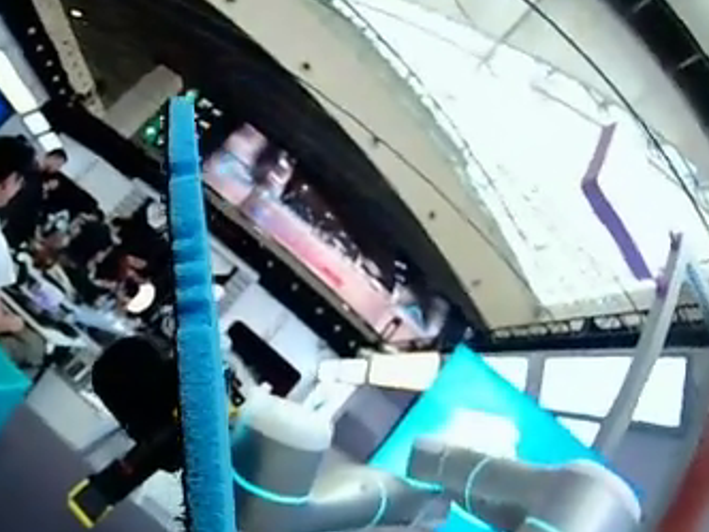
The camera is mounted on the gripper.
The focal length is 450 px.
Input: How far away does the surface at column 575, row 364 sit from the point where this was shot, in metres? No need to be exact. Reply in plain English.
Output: The surface at column 575, row 364 is at a depth of 3.52 metres.
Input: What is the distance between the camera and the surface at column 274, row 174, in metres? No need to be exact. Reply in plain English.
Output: The surface at column 274, row 174 appears at a camera distance of 7.40 metres.
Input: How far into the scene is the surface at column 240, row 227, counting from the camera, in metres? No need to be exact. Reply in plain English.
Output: The camera sees the surface at column 240, row 227 at a depth of 7.45 metres.
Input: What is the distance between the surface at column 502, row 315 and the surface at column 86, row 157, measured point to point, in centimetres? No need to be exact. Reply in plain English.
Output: The surface at column 86, row 157 lies at a distance from the surface at column 502, row 315 of about 729 centimetres.
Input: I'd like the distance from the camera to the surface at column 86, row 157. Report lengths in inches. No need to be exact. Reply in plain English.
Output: The surface at column 86, row 157 lies at roughly 268 inches from the camera.
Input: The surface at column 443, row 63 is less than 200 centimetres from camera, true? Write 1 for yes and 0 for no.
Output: 0
